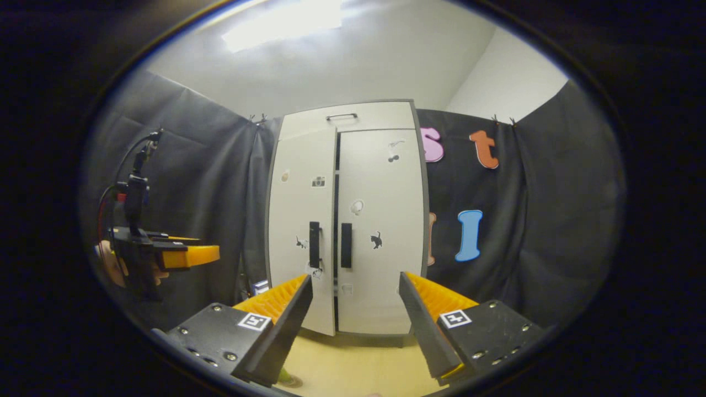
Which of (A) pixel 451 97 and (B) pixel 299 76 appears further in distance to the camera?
(A) pixel 451 97

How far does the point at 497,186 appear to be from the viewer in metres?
0.757

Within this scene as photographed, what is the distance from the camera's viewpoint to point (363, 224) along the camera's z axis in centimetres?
47.5

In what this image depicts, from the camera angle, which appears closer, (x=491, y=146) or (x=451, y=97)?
(x=491, y=146)

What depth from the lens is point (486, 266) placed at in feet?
2.428

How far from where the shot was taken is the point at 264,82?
1.503m

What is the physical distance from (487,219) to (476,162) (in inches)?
14.31

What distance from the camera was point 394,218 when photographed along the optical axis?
1.535ft

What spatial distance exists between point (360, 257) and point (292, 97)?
96.02 inches

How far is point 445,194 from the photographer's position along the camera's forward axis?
814mm

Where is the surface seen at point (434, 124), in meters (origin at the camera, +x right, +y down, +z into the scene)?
(0.463, -0.511, 0.856)

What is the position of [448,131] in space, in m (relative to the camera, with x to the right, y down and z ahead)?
(0.543, -0.465, 0.836)

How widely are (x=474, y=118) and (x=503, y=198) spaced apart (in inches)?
23.24

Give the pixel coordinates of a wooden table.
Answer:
(358,369)

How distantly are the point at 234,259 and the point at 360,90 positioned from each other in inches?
93.21

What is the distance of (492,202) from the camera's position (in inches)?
29.96

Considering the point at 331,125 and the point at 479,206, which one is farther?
the point at 479,206

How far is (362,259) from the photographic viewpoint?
0.461 metres
